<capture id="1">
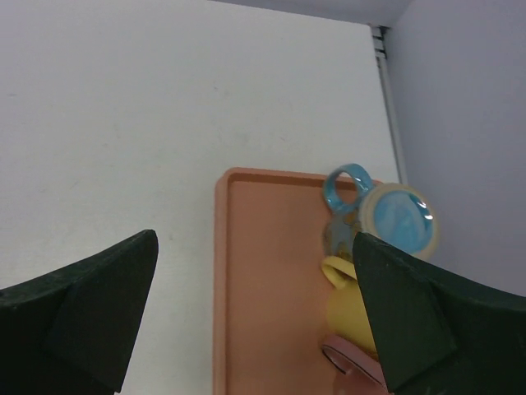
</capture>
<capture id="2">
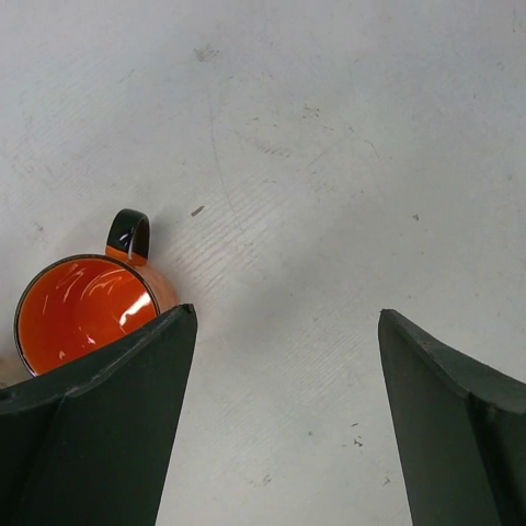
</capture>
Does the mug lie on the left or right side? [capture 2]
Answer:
Left.
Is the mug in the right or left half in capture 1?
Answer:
Right.
